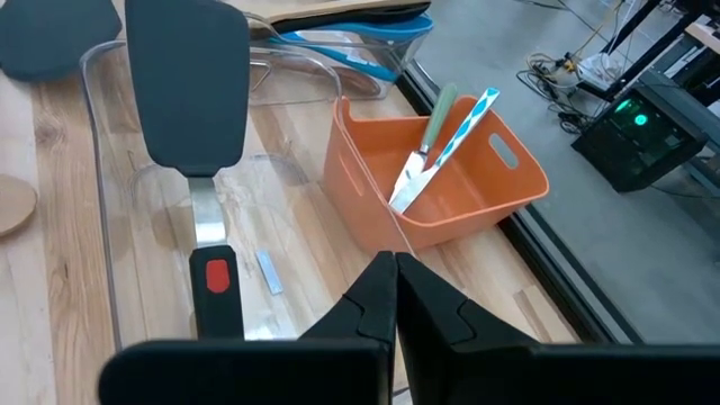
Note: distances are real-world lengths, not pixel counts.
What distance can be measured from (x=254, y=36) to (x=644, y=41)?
3.650 meters

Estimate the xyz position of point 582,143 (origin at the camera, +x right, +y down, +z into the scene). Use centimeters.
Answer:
(157.1, -42.8, 258.5)

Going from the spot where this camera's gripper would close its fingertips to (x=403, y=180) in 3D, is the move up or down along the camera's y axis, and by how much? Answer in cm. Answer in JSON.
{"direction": "up", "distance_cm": 4.2}

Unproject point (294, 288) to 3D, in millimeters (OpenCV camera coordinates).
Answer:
(-52, 67, 290)

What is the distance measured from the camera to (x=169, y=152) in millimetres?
240

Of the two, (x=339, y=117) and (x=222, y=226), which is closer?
(x=222, y=226)

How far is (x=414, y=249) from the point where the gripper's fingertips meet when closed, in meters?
0.221

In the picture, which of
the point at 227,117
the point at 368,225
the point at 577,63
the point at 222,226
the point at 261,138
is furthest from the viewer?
the point at 577,63

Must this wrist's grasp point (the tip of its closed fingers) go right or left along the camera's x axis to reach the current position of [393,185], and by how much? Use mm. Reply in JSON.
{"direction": "right", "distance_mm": 24}

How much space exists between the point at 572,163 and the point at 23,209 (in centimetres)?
273.8

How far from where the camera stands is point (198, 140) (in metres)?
0.245

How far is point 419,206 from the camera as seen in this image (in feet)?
1.282

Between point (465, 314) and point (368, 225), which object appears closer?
point (465, 314)

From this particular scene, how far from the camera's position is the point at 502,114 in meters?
2.483

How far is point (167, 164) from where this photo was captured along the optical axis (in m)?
0.242

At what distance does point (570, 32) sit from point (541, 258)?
4.445 m

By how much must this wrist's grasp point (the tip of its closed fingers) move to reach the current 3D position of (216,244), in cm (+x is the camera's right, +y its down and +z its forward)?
(-9.9, 0.7, 11.6)

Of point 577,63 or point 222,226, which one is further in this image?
point 577,63

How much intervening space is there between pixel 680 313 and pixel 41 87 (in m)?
2.585

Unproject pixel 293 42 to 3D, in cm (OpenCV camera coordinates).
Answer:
(-8.1, -19.3, 43.7)

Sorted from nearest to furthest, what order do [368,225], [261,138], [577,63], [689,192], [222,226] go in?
[222,226] → [368,225] → [261,138] → [689,192] → [577,63]

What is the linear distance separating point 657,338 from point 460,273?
1967 millimetres

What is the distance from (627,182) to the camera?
93.55 inches

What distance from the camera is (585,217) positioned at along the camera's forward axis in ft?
6.927

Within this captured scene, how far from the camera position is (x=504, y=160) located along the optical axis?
40.2 centimetres

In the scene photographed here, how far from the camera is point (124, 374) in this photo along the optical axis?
35 mm

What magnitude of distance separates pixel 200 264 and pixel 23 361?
4.34 inches
